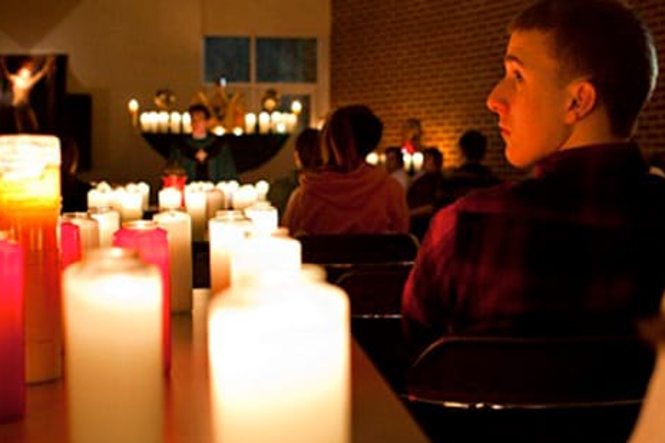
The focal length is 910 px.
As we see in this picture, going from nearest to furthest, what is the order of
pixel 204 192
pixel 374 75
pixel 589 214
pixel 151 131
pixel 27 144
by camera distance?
pixel 27 144 → pixel 589 214 → pixel 204 192 → pixel 151 131 → pixel 374 75

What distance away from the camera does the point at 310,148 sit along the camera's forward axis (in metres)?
4.64

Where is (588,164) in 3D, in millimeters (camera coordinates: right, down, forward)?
(436, -98, 1540)

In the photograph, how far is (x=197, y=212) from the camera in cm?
350

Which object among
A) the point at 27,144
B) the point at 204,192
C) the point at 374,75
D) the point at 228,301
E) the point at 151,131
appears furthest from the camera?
the point at 374,75

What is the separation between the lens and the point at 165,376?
1.29 meters

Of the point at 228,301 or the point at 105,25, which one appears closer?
the point at 228,301

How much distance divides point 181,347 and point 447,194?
4.09 metres

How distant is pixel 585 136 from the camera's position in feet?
5.49

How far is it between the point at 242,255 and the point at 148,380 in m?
0.36

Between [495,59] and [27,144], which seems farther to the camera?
[495,59]

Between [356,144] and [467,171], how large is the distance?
7.47 ft

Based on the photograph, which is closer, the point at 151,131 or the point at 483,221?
the point at 483,221

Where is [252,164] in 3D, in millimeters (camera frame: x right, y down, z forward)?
(-858, -619, 9803)

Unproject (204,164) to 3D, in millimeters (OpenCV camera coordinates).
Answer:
(-1217, -544, 8627)

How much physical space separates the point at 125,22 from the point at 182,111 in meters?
1.35

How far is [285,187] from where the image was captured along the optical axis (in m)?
4.53

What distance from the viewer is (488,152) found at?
33.2 feet

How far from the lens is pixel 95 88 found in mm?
11809

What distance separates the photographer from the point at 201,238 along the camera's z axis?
3595 millimetres

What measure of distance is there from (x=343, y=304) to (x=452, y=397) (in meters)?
0.75

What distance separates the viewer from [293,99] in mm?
12342

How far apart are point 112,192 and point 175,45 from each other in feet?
29.5
